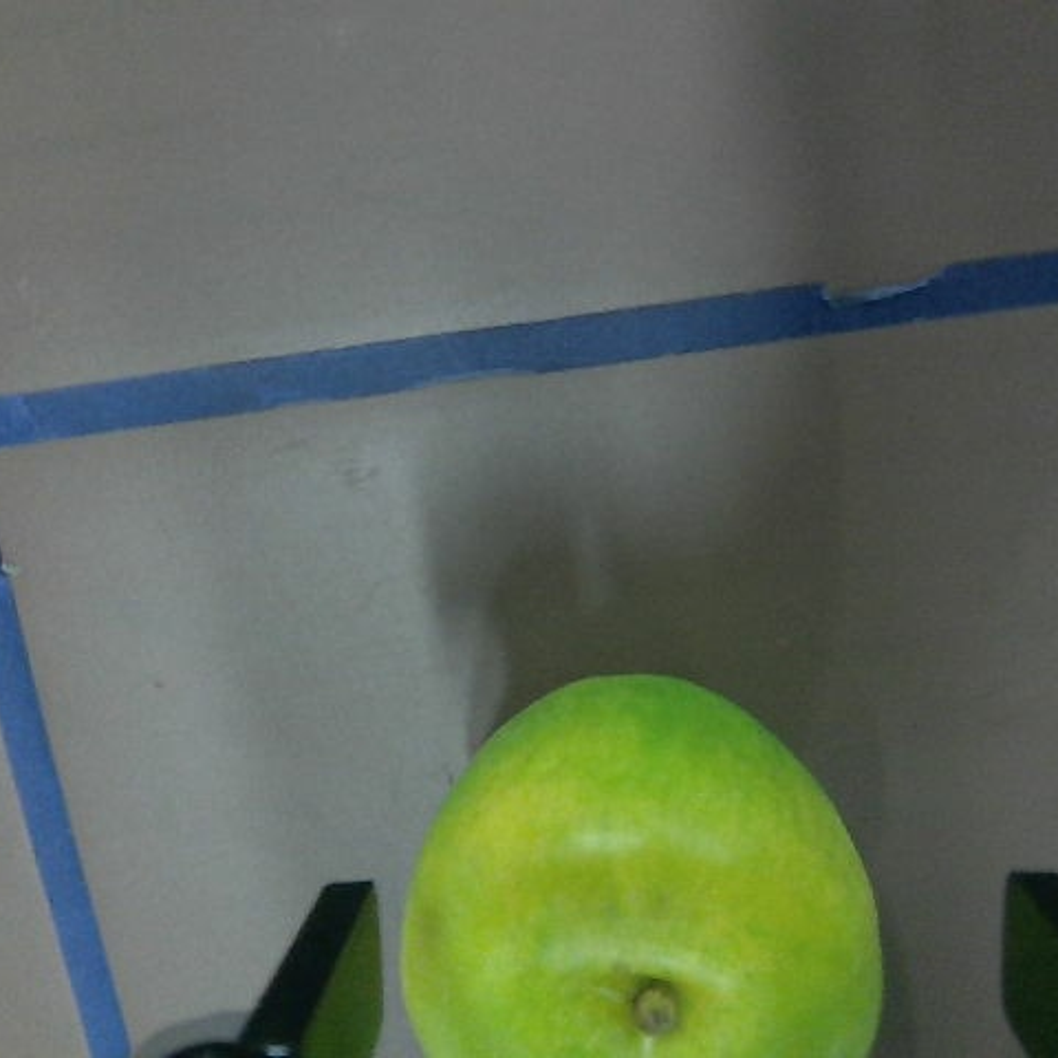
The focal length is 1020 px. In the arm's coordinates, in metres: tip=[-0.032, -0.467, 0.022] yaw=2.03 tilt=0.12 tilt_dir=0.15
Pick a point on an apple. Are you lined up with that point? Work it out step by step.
Apple: pixel (642, 882)
Spot straight below the gripper: (684, 898)
Error right in the picture: about -0.006 m
Error up in the picture: about 0.014 m
Picture right, in the arm's axes = (cos(yaw), sin(yaw)) = (cos(2.03), sin(2.03)) = (-0.443, 0.896)
Picture up, in the arm's axes = (-sin(yaw), cos(yaw)) = (-0.896, -0.443)
Move = error right * picture right + error up * picture up = -0.006 * (-0.443, 0.896) + 0.014 * (-0.896, -0.443) = (-0.010, -0.012) m
Target = tip + move = (-0.032, -0.467) + (-0.010, -0.012) = (-0.042, -0.479) m
Length of the move = sqrt((-0.010)^2 + (-0.012)^2) = 0.016 m
Lined up (within 0.02 m)? 0.016 < 0.02, so yes
